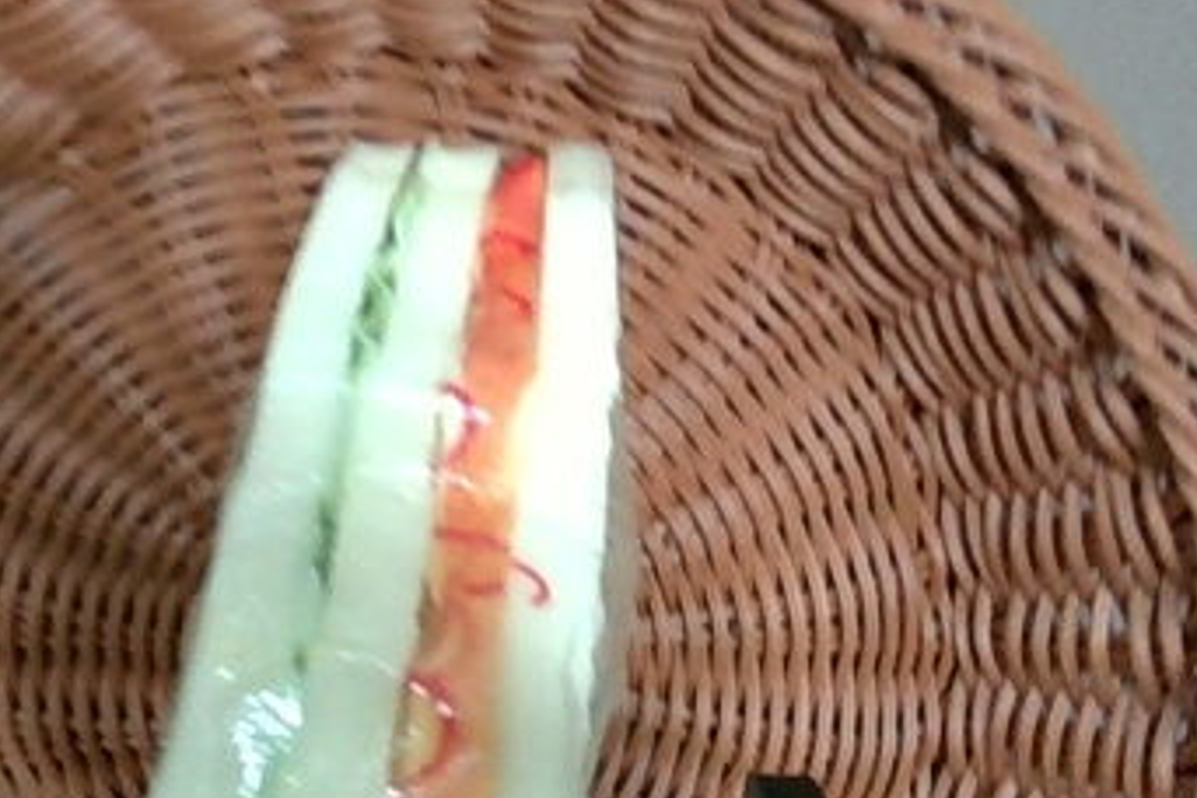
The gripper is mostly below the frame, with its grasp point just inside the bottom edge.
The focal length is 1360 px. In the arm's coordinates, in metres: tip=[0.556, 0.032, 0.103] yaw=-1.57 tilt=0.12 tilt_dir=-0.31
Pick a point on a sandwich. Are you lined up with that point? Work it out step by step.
Sandwich: at (397, 663)
Where the gripper would land: (356, 795)
Error right in the image ≈ 0.005 m
Error up in the image ≈ 0.016 m
Image right, in the arm's axes = (cos(yaw), sin(yaw)) = (cos(-1.57), sin(-1.57)) = (0.001, -1.000)
Image up, in the arm's axes = (-sin(yaw), cos(yaw)) = (1.000, 0.001)
Move = error right * image right + error up * image up = 0.005 * (0.001, -1.000) + 0.016 * (1.000, 0.001) = (0.016, -0.005) m
Goal = tip + move = (0.556, 0.032) + (0.016, -0.005) = (0.572, 0.027) m
Distance to move = sqrt(0.016^2 + (-0.005)^2) = 0.017 m
Lined up (within 0.02 m)? 0.017 < 0.02, so yes
